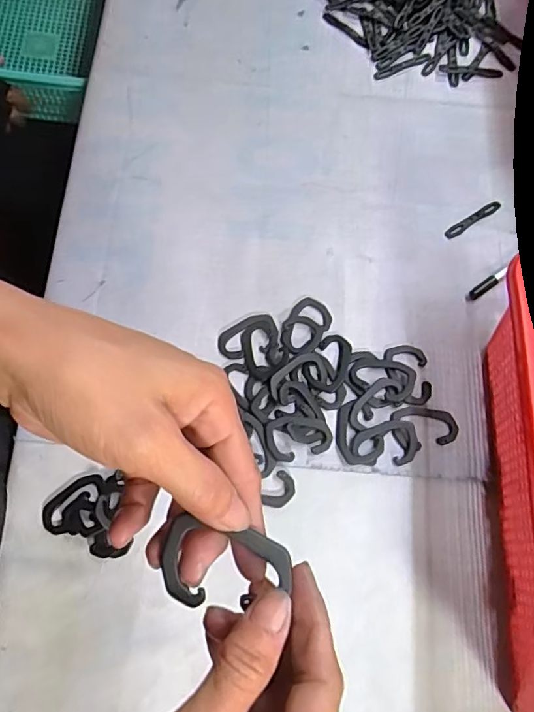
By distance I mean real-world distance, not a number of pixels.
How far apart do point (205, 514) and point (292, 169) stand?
1.315ft

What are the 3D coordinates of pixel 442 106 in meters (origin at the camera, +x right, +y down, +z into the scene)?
(0.187, -0.266, 0.551)

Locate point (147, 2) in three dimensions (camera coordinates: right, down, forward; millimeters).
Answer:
(-136, -402, 589)

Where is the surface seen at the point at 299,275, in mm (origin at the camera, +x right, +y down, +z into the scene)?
(30, -73, 470)

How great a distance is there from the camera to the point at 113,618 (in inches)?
14.71

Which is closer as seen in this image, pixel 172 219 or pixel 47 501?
pixel 47 501

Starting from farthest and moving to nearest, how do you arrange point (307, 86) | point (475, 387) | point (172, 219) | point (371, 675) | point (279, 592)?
point (307, 86)
point (172, 219)
point (475, 387)
point (371, 675)
point (279, 592)

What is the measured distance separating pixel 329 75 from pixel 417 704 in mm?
575

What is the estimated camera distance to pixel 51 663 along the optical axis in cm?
36.5

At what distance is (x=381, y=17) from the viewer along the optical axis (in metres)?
0.59

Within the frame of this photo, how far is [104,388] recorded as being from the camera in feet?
0.57

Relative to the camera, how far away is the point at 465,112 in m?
0.55

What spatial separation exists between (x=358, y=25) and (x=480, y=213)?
274 mm

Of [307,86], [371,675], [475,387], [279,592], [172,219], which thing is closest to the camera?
[279,592]

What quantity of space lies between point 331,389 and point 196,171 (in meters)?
0.25

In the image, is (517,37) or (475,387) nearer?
(475,387)

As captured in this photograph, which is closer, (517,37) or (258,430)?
(258,430)

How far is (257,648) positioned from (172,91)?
532 millimetres

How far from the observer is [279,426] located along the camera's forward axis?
41.7cm

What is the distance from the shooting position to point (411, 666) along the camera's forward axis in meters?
0.37

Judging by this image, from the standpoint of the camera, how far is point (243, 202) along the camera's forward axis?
0.49 metres

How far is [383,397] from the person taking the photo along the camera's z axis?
1.410ft

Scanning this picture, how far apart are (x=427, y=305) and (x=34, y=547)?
377 mm
